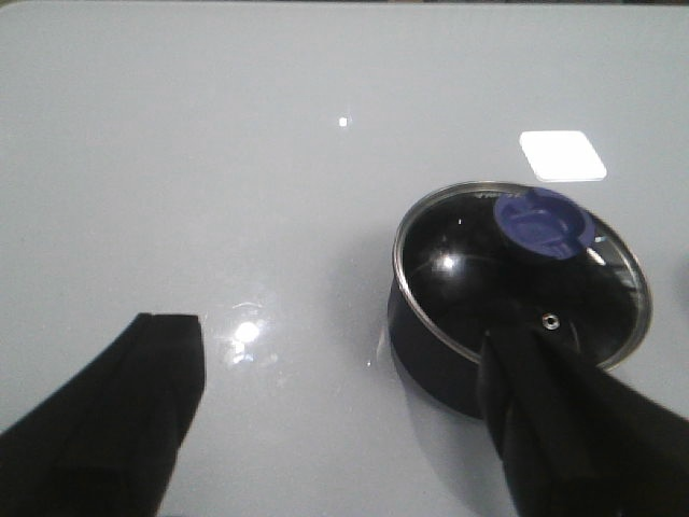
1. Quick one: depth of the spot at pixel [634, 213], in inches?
Its depth is about 21 inches.
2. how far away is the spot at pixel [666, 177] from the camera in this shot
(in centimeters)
Roughly 56 centimeters from the viewpoint.
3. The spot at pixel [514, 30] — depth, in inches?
The depth is 30 inches.
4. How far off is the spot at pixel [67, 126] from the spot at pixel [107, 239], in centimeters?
Around 17 centimeters.
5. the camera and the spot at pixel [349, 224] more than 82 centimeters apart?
no
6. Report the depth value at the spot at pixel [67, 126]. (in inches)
About 22 inches from the camera.
